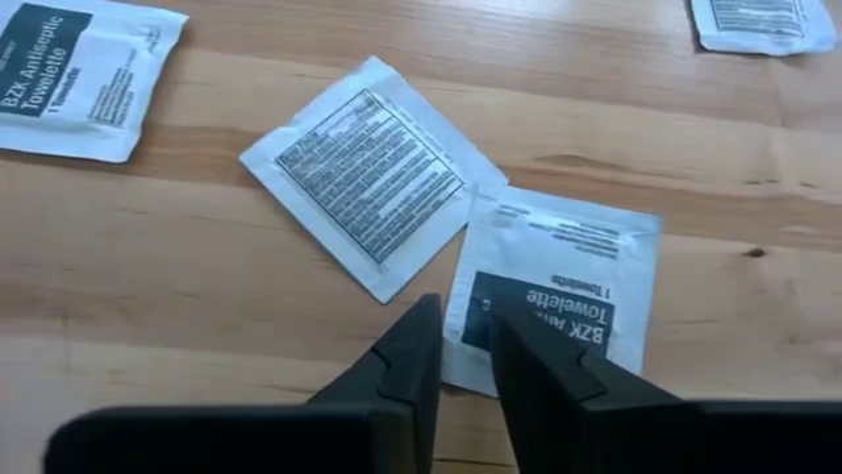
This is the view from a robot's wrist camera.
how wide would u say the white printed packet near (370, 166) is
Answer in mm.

53 millimetres

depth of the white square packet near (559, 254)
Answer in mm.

112 millimetres

